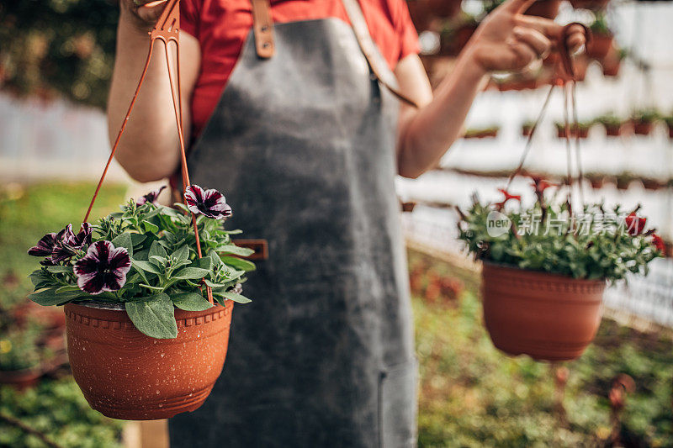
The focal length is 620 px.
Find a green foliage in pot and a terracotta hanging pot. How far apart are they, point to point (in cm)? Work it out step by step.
Green foliage in pot: at (146, 260), depth ≈ 84.7 cm
Terracotta hanging pot: at (146, 361), depth ≈ 79.8 cm
Difference across the image ≈ 12.9 cm
Depth difference = 84.7 - 79.8 = 4.9 cm
Distance = √(difference across the image² + depth difference²) = √(12.9² + 4.9²) = 13.8 cm
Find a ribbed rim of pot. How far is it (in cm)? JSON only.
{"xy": [123, 307], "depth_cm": 78.9}
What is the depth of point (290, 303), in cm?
118.7
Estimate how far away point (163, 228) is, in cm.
91.4
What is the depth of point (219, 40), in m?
1.140
